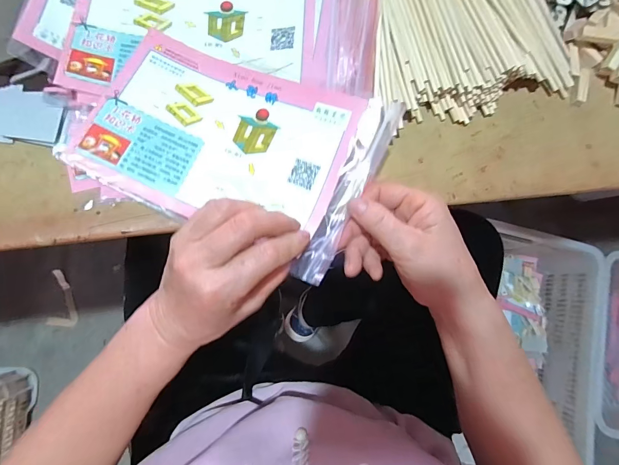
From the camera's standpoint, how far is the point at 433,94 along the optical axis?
1.135 ft

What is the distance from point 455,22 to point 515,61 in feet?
0.23

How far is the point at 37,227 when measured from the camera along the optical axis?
295 mm

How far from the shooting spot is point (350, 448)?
29.9 centimetres

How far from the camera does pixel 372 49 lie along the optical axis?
32.5 centimetres

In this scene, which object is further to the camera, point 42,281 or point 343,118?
point 42,281

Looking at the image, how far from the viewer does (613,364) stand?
1.10m

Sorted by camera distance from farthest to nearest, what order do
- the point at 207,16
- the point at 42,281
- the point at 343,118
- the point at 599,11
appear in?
the point at 42,281, the point at 599,11, the point at 207,16, the point at 343,118

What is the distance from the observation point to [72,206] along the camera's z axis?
0.979 ft

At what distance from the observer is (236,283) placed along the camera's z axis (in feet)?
0.74

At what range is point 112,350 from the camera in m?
0.28

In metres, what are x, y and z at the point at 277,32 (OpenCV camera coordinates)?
(-0.029, -0.183, 0.320)

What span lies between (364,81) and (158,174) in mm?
201

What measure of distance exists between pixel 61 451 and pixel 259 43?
37.0 cm

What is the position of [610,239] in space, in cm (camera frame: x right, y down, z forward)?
(105.6, 2.6, 122.8)

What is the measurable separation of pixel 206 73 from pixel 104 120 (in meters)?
0.10

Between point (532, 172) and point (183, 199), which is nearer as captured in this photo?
point (183, 199)

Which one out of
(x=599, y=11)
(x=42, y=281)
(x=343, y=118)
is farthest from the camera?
(x=42, y=281)

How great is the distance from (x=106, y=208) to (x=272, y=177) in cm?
14.7

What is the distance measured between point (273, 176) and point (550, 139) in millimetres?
298

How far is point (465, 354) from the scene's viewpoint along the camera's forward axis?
288 mm

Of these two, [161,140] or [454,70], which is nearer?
[161,140]

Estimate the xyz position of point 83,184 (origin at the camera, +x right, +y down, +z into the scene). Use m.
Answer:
(-0.196, -0.041, 0.302)
